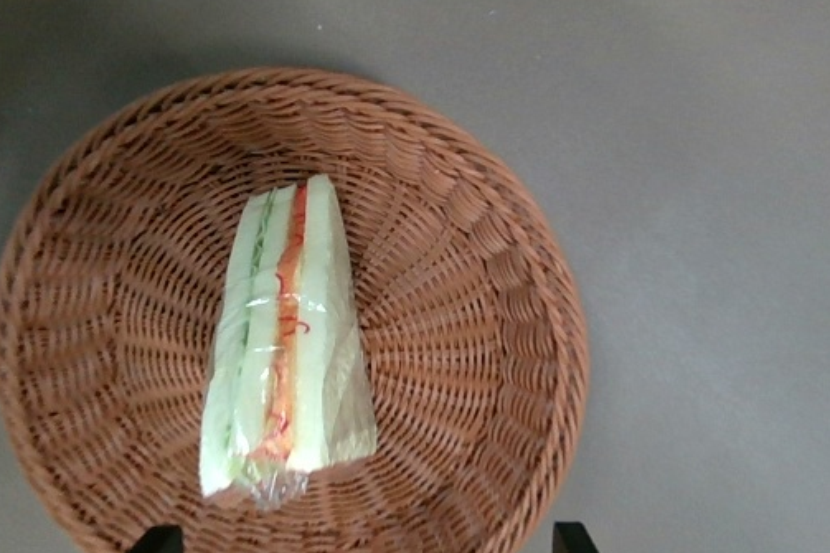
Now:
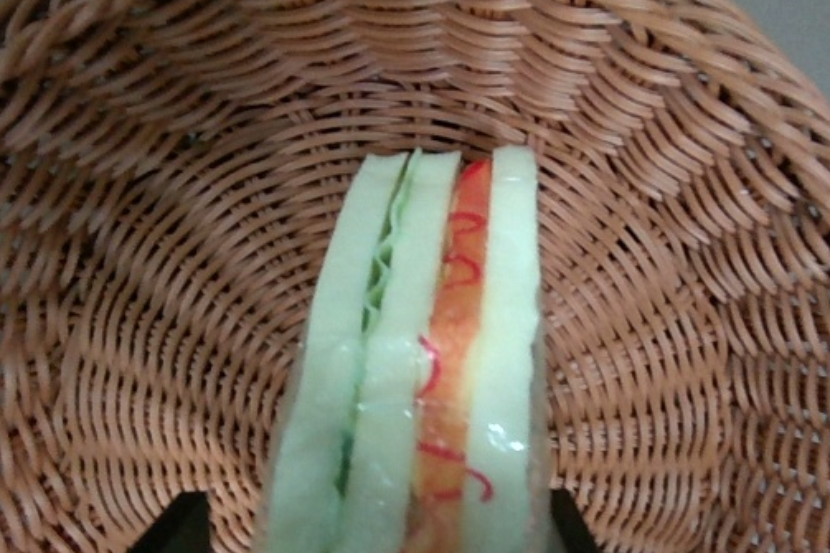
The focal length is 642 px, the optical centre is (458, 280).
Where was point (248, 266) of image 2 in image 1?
[206, 271]
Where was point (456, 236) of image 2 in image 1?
[294, 226]
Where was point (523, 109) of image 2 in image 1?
[330, 153]
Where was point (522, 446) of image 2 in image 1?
[322, 308]
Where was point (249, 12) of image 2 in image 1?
[172, 140]
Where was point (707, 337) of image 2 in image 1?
[466, 255]
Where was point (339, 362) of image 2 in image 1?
[239, 290]
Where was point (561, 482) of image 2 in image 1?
[408, 355]
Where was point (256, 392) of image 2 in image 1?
hidden
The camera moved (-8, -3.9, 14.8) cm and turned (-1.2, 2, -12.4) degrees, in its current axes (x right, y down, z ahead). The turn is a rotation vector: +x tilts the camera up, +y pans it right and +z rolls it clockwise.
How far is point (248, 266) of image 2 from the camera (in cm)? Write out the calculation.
In image 1: (206, 271)
Lens distortion: small
With the camera's turn undone = (206, 271) rotated by (1.2, -2, 12.4) degrees = (189, 200)
Shift in y = 200 - 266 = -66 px
Pixels from centre = 200 - 280 = -80 px
Depth = (focal length * move down - pixels from centre * move ahead) / shift = (642 * (-3.9) - (-80) * 14.8) / (-66) = (-2503.8 - (-1184)) / (-66) = -1319.8 / (-66) = 20.0 cm
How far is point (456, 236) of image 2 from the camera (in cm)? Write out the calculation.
In image 1: (294, 226)
Lens distortion: small
With the camera's turn undone = (294, 226) rotated by (1.2, -2, 12.4) degrees = (287, 175)
Shift in x = 287 - 456 = -169 px
Pixels from centre = 287 - 458 = -171 px
Depth = (focal length * move right - pixels from centre * move ahead) / shift = (642 * (-8) - (-171) * 14.8) / (-169) = (-5136 - (-2530.8)) / (-169) = -2605.2 / (-169) = 15.4 cm
